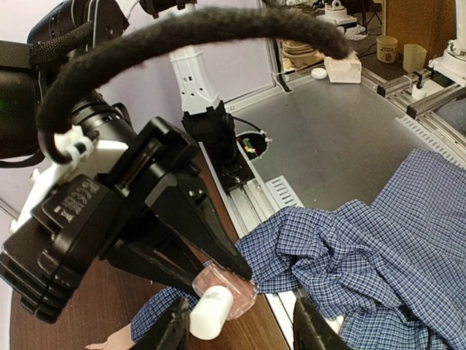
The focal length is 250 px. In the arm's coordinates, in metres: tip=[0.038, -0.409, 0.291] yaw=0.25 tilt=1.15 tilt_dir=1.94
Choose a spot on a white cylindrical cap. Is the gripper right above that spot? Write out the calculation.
White cylindrical cap: at (209, 315)
Going straight down, the gripper lands at: (293, 342)
Error right in the picture ≈ -0.016 m
Error up in the picture ≈ -0.002 m
Picture right, in the arm's axes = (cos(yaw), sin(yaw)) = (cos(0.25), sin(0.25)) = (0.969, 0.247)
Picture up, in the arm's axes = (-sin(yaw), cos(yaw)) = (-0.247, 0.969)
Move = error right × picture right + error up × picture up = -0.016 × (0.969, 0.247) + (-0.002) × (-0.247, 0.969) = (-0.015, -0.006) m
Goal = tip + move = (0.038, -0.409) + (-0.015, -0.006) = (0.023, -0.415) m
Length of the move = √((-0.015)² + (-0.006)²) = 0.016 m
Lined up (within 0.02 m)? 0.016 < 0.02, so yes
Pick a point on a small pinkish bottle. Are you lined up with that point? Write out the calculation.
Small pinkish bottle: at (227, 295)
Going straight down, the gripper lands at: (293, 342)
Error right in the picture ≈ -0.013 m
Error up in the picture ≈ 0.011 m
Picture right, in the arm's axes = (cos(yaw), sin(yaw)) = (cos(0.25), sin(0.25)) = (0.969, 0.247)
Picture up, in the arm's axes = (-sin(yaw), cos(yaw)) = (-0.247, 0.969)
Move = error right × picture right + error up × picture up = -0.013 × (0.969, 0.247) + 0.011 × (-0.247, 0.969) = (-0.015, 0.007) m
Goal = tip + move = (0.038, -0.409) + (-0.015, 0.007) = (0.023, -0.402) m
Length of the move = √((-0.015)² + 0.007²) = 0.017 m
Lined up (within 0.02 m)? 0.017 < 0.02, so yes
